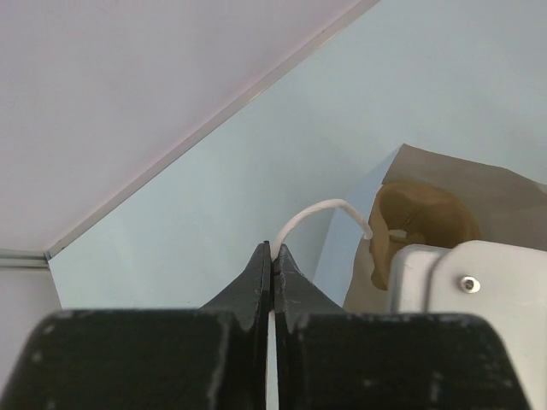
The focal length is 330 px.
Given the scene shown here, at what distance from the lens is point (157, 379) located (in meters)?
0.03

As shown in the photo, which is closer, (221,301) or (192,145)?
(221,301)

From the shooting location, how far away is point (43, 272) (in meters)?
0.69

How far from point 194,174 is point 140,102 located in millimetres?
148

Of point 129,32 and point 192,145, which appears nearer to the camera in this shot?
point 129,32

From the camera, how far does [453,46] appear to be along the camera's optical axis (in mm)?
494

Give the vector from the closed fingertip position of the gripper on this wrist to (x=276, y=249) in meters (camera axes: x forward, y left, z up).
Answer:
(-0.022, -0.003, 0.001)

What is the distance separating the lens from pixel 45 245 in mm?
671

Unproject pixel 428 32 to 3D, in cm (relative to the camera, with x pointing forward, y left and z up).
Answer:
(51.1, -23.9, 26.6)

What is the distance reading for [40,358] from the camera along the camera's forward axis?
31 millimetres

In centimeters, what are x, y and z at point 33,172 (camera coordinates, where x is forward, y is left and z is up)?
(50.9, 37.1, 5.0)

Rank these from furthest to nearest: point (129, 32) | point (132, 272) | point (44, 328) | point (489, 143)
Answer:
1. point (132, 272)
2. point (489, 143)
3. point (129, 32)
4. point (44, 328)

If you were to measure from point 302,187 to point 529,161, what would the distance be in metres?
0.31

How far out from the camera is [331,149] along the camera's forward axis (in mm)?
523

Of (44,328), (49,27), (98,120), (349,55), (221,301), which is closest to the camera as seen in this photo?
(44,328)

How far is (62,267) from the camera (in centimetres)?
65.7

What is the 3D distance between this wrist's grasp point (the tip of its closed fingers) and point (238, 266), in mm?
394

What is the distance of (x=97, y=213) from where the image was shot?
658 mm

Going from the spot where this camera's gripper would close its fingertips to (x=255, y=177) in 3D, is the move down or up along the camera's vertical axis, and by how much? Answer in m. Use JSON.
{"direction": "up", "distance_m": 0.064}

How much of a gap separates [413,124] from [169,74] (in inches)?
14.49

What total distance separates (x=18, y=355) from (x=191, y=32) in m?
0.60

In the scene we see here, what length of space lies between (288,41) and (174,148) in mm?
279

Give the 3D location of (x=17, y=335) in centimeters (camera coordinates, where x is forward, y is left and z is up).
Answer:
(57.5, 44.8, -22.8)

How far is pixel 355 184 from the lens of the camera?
1.636ft

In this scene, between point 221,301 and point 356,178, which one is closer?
point 221,301

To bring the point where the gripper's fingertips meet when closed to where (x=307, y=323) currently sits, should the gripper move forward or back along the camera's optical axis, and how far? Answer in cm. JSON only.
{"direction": "back", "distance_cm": 11.4}

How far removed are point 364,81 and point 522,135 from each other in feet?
0.77
